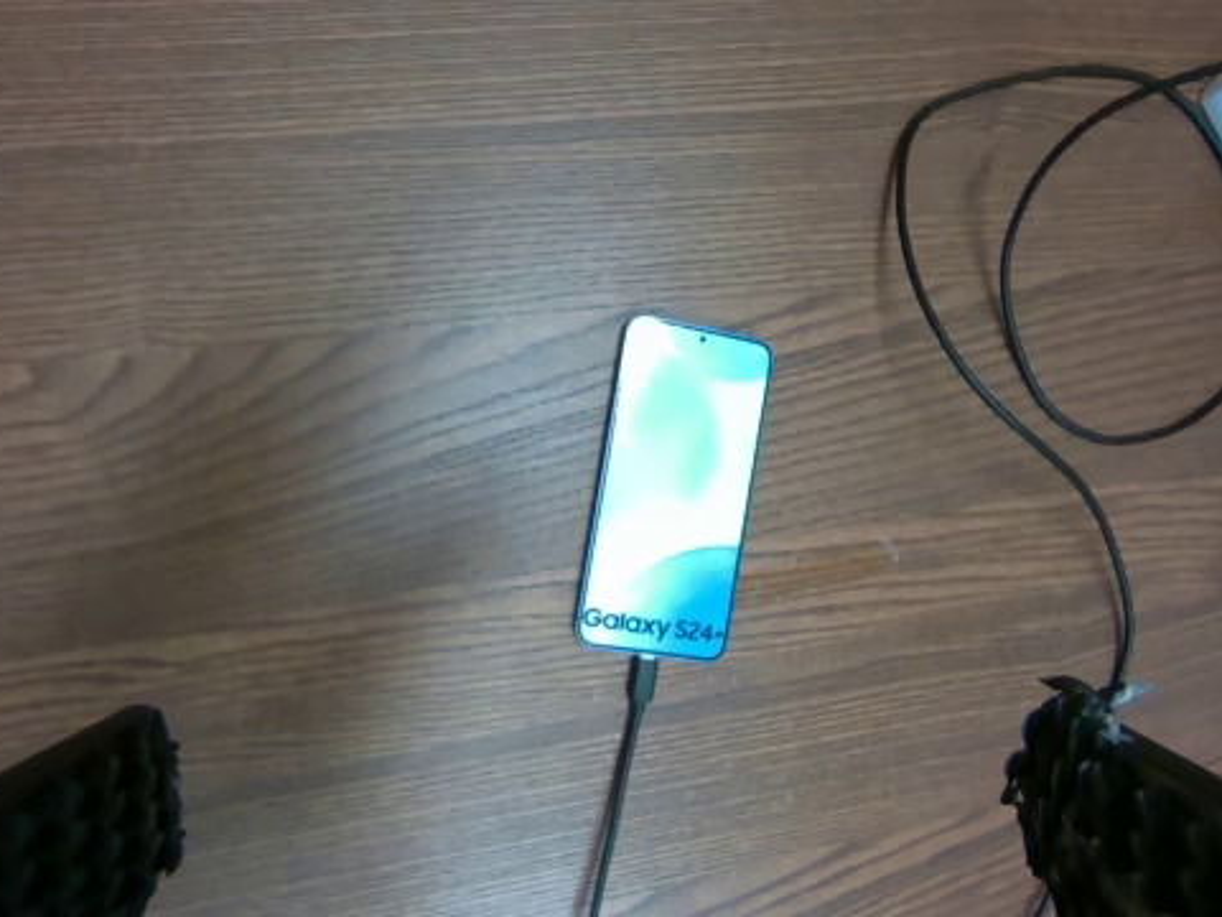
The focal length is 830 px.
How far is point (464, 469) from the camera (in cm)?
38.4
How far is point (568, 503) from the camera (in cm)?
39.4
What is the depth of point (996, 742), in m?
0.45
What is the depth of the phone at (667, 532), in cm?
39.5
